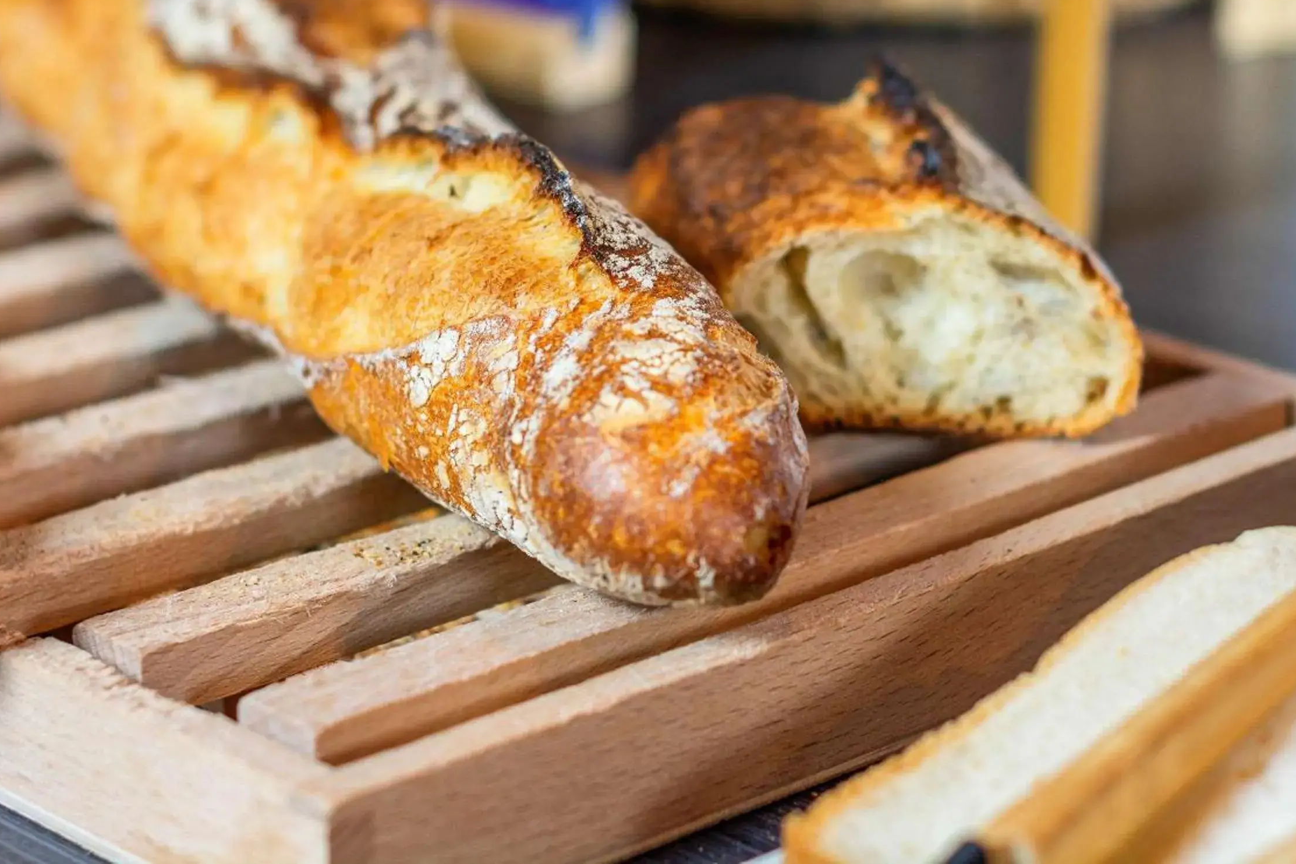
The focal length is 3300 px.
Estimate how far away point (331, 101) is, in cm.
77.3
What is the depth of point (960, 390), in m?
0.722
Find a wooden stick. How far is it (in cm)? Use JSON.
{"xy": [814, 567], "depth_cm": 66.2}
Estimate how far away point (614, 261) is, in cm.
66.0
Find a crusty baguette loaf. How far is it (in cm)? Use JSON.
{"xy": [378, 218], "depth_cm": 72.2}
